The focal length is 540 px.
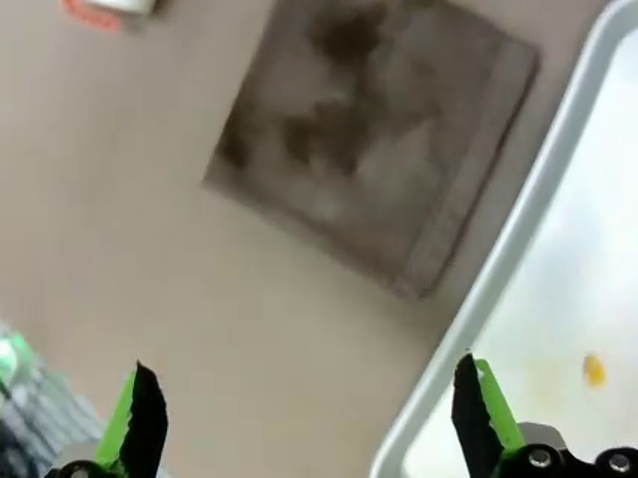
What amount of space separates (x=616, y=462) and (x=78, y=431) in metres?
0.71

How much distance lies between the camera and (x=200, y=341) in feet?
1.27

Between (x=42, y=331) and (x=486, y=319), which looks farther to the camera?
(x=42, y=331)

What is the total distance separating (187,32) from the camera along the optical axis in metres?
0.36

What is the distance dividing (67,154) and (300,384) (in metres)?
0.27

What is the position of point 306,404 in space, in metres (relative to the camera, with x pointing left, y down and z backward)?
(0.008, 0.112, -0.360)

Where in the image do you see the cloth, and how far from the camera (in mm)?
(368,145), 312 mm

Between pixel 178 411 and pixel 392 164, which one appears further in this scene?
pixel 178 411

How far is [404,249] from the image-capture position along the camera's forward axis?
1.011 feet

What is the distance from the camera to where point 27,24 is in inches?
16.87

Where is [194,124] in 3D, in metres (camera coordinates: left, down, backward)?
(0.086, -0.080, -0.368)

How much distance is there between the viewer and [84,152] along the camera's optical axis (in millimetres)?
413

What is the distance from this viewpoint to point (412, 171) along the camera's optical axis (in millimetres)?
303

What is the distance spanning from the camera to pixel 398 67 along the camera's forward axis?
0.30m

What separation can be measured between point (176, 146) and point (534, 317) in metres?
0.26

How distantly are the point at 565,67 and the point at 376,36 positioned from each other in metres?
0.11

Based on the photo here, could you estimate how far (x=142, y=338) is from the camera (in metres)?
0.41

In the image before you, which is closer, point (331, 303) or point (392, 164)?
point (392, 164)
